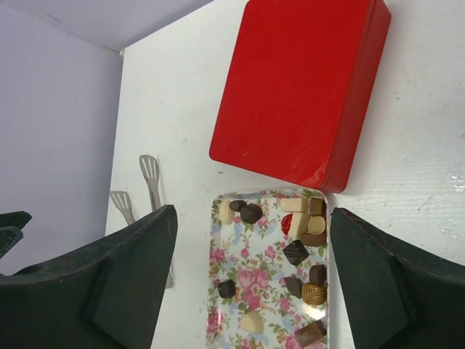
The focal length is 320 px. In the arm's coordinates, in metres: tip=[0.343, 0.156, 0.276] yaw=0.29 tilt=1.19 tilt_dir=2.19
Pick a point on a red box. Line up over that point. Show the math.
Red box: pixel (303, 68)
Spot straight below the gripper: (404, 226)
Gap right in the image: about -0.083 m
Gap up in the image: about 0.193 m
Image right, in the arm's axes = (cos(yaw), sin(yaw)) = (cos(0.29), sin(0.29)) = (0.958, 0.286)
Image up, in the arm's axes = (-sin(yaw), cos(yaw)) = (-0.286, 0.958)
Move = gap right * image right + gap up * image up = -0.083 * (0.958, 0.286) + 0.193 * (-0.286, 0.958) = (-0.135, 0.161) m
New position = tip + move = (0.343, 0.156) + (-0.135, 0.161) = (0.208, 0.317) m
Length of the move = sqrt((-0.135)^2 + 0.161^2) = 0.210 m
Lined up before the move (within 0.02 m)? 0.210 >= 0.02, so no
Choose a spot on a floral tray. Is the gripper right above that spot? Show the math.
Floral tray: pixel (249, 262)
Spot straight below the gripper: (404, 226)
Gap right in the image: about -0.226 m
Gap up in the image: about -0.048 m
Image right, in the arm's axes = (cos(yaw), sin(yaw)) = (cos(0.29), sin(0.29)) = (0.958, 0.286)
Image up, in the arm's axes = (-sin(yaw), cos(yaw)) = (-0.286, 0.958)
Move = gap right * image right + gap up * image up = -0.226 * (0.958, 0.286) + (-0.048) * (-0.286, 0.958) = (-0.203, -0.111) m
New position = tip + move = (0.343, 0.156) + (-0.203, -0.111) = (0.140, 0.045) m
Length of the move = sqrt((-0.203)^2 + (-0.111)^2) = 0.231 m
Lined up (within 0.02 m)? 0.231 >= 0.02, so no
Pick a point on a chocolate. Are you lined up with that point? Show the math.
Chocolate: pixel (294, 251)
Spot straight below the gripper: (404, 226)
Gap right in the image: about -0.136 m
Gap up in the image: about -0.029 m
Image right, in the arm's axes = (cos(yaw), sin(yaw)) = (cos(0.29), sin(0.29)) = (0.958, 0.286)
Image up, in the arm's axes = (-sin(yaw), cos(yaw)) = (-0.286, 0.958)
Move = gap right * image right + gap up * image up = -0.136 * (0.958, 0.286) + (-0.029) * (-0.286, 0.958) = (-0.122, -0.067) m
New position = tip + move = (0.343, 0.156) + (-0.122, -0.067) = (0.221, 0.089) m
Length of the move = sqrt((-0.122)^2 + (-0.067)^2) = 0.139 m
Lined up (within 0.02 m)? 0.139 >= 0.02, so no
